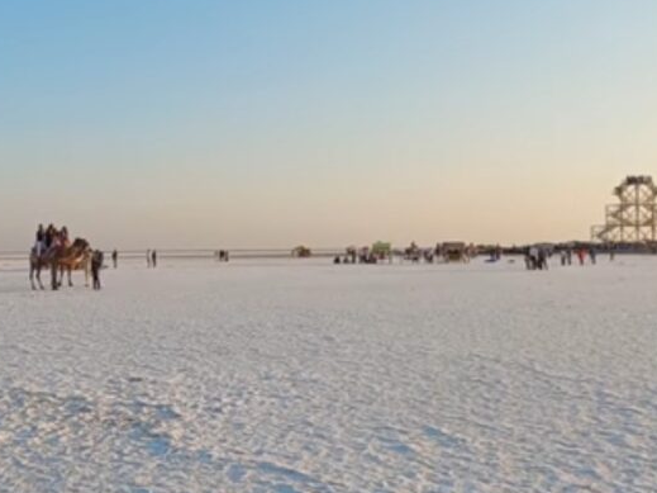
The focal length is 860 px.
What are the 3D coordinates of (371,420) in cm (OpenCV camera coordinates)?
(38, 157, 787)

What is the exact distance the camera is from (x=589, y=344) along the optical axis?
13507 millimetres

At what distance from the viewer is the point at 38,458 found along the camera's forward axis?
6.38m

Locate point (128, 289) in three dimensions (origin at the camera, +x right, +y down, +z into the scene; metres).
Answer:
(-7.12, 1.54, 29.87)

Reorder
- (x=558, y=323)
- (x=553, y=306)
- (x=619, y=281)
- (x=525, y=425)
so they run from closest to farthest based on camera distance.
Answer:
(x=525, y=425) < (x=558, y=323) < (x=553, y=306) < (x=619, y=281)

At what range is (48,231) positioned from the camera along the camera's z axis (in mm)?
29491

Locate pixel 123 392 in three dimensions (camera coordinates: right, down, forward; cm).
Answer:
(-220, 157, 900)

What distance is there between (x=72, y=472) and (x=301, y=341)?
25.8 ft

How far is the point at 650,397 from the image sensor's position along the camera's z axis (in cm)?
904

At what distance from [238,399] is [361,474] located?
2850 mm

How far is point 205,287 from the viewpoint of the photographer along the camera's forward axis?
31900 millimetres

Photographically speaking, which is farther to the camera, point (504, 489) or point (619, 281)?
point (619, 281)

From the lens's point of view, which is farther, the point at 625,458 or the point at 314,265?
the point at 314,265

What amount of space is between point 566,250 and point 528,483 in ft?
231

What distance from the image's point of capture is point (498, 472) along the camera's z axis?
625 cm

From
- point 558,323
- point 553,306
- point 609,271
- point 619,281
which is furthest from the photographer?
point 609,271

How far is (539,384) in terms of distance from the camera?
32.2 feet

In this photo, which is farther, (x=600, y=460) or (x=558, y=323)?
(x=558, y=323)

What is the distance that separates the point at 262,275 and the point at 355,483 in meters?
38.7

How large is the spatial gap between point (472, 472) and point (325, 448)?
1199 mm

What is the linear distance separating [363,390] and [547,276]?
1323 inches

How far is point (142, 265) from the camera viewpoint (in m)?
70.0

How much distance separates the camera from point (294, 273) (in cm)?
4903
